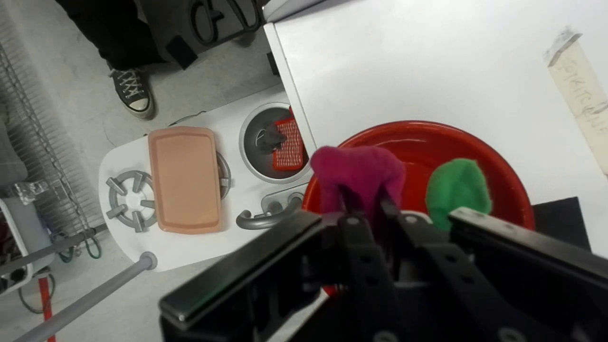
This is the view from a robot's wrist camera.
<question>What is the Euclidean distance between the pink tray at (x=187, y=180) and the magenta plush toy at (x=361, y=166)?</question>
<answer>623 millimeters</answer>
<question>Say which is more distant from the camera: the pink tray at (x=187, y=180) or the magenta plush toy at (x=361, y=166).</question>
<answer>The pink tray</answer>
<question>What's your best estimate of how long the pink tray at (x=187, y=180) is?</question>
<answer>230 millimeters</answer>
